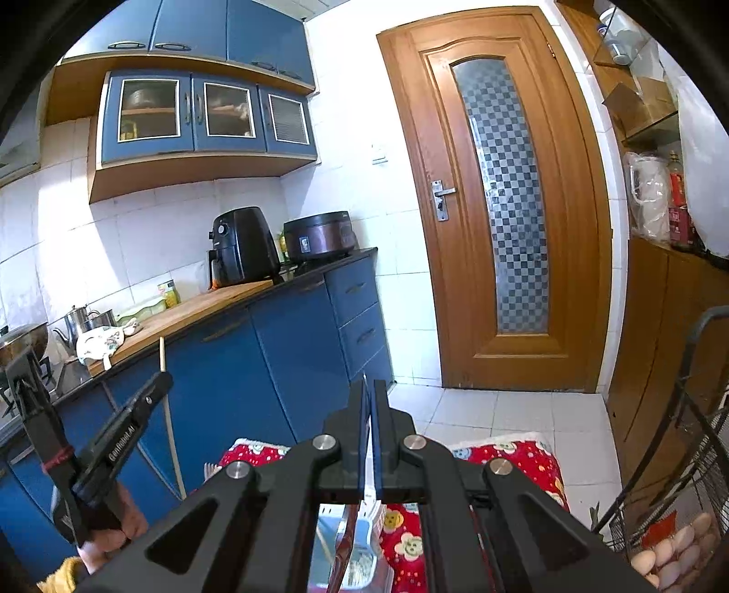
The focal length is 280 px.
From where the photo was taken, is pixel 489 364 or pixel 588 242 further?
pixel 489 364

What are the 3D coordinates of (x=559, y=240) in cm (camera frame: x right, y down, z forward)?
(80.4, -31.7, 92.7)

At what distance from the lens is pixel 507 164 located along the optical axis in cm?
91.7

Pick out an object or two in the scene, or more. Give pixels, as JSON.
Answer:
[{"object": "thin metal utensil", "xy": [344, 538]}, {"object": "red flowered cloth", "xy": [531, 468]}]

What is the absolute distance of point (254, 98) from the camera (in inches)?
34.91

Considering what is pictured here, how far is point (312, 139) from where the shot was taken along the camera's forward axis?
125.1 cm

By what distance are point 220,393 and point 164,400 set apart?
1.723 ft

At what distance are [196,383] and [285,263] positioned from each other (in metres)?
0.80

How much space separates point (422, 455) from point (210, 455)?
2.551ft

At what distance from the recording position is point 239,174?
115.5 centimetres

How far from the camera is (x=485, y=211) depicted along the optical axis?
40.76 inches

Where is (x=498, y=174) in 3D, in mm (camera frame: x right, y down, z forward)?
(547, -589, 952)

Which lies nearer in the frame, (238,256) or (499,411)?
(238,256)

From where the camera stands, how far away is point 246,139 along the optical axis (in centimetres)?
89.3

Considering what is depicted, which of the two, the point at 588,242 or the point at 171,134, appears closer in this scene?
the point at 171,134

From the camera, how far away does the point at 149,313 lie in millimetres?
775

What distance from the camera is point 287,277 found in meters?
0.92

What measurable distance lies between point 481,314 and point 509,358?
263 mm
